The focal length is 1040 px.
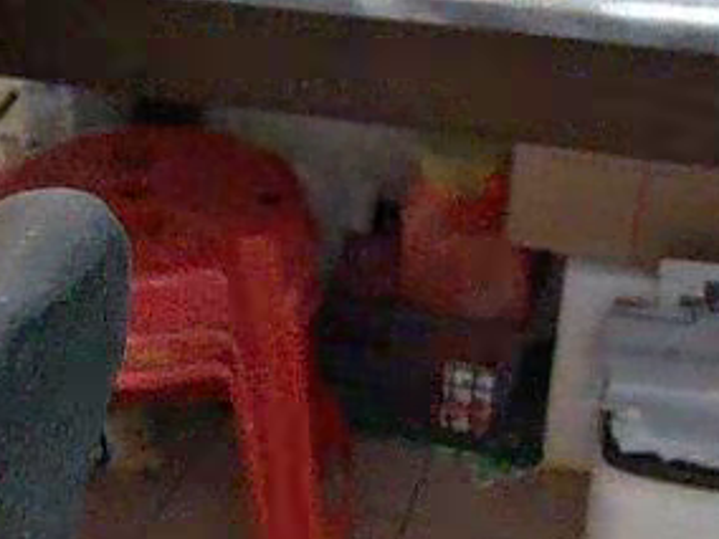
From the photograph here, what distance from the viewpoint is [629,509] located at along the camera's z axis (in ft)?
3.205

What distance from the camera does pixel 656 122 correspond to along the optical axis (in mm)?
580

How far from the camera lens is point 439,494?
1231 mm

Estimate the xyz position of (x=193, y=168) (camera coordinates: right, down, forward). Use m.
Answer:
(-0.149, -0.092, 0.938)

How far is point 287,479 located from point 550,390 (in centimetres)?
41.6

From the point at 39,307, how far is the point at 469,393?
1199mm

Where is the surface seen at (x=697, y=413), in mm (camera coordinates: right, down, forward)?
(310, 132, 946)

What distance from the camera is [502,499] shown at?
1223 mm

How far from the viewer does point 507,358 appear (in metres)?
1.220

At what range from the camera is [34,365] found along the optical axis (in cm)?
7.7

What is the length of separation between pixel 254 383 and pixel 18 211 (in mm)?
777

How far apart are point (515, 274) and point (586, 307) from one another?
0.322 ft

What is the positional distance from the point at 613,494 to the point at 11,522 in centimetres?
95.7

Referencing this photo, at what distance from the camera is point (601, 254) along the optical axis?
1120mm

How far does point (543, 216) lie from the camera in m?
1.116

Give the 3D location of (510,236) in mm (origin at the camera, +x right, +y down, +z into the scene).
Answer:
(167, -37, 1141)

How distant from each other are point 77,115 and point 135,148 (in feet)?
0.996

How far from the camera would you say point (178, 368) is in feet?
2.711
